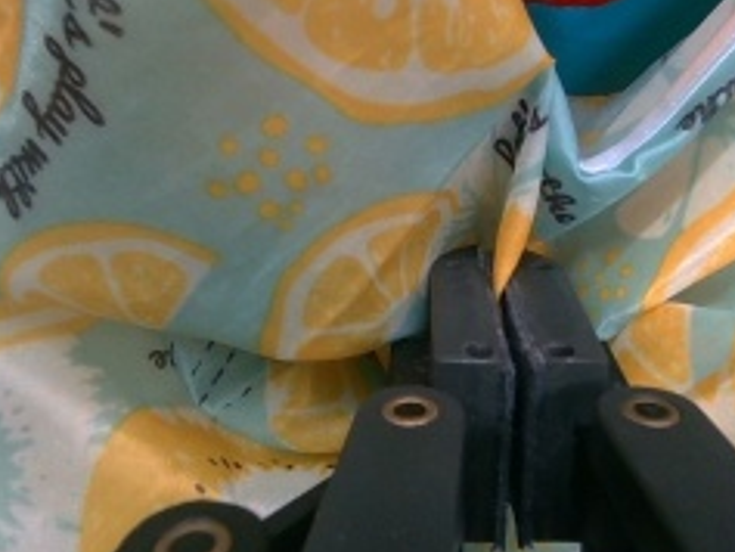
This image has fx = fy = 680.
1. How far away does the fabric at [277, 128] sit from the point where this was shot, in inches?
around 3.4 inches
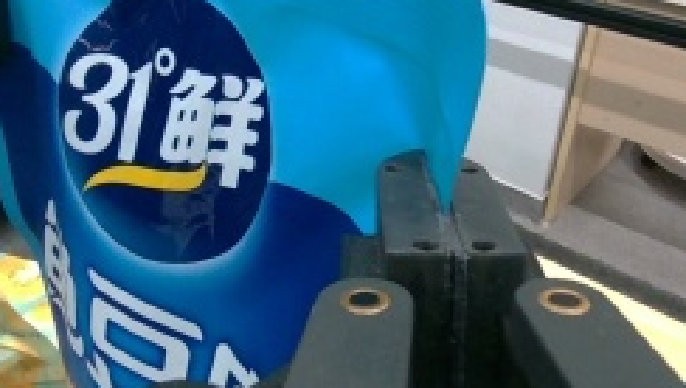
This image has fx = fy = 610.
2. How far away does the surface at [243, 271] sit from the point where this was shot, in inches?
around 6.8 inches
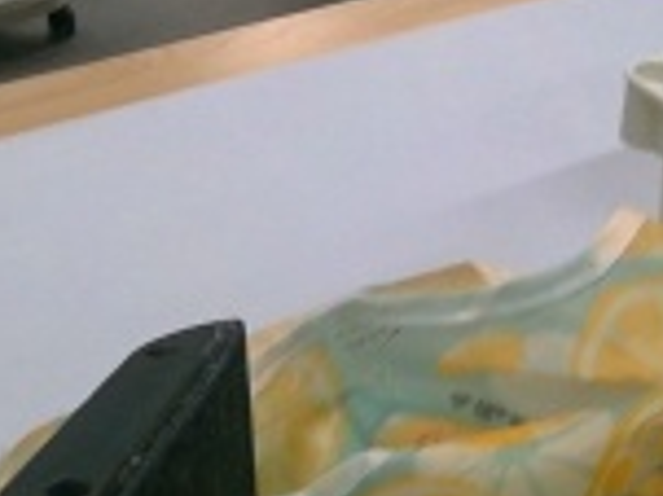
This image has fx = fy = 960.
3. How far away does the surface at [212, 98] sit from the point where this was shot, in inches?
around 18.7 inches
